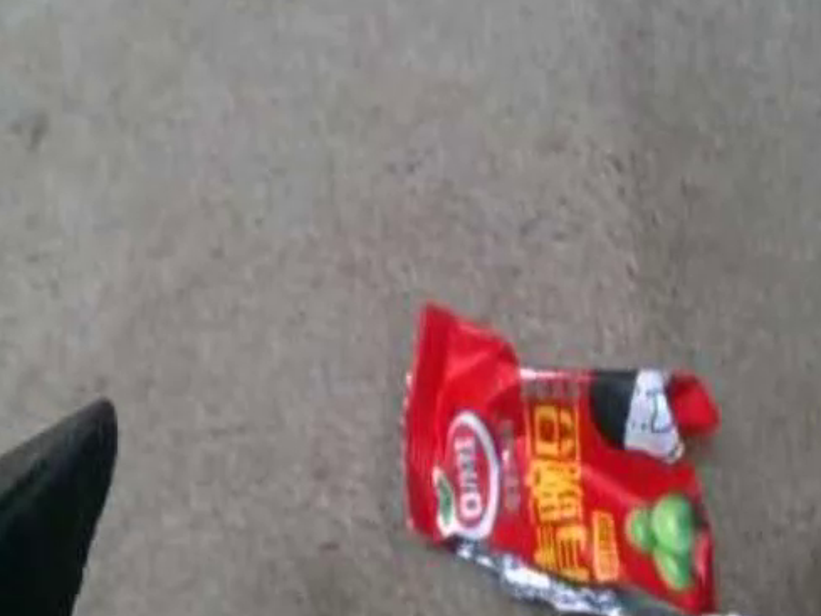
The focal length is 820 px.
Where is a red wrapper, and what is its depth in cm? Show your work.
Location: (553, 467)
Opposite edges: (406, 418), (701, 498)
Size in the image = √((701 - 406)² + (498 - 418)²) = 306 px
Actual size ≈ 6.1 cm
Distance from the camera = focal length · actual size / size in the image = 820 · 6.1 / 306 = 16.3 cm
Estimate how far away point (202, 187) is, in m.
0.21
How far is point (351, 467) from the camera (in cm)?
18.3
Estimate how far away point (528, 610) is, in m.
0.17
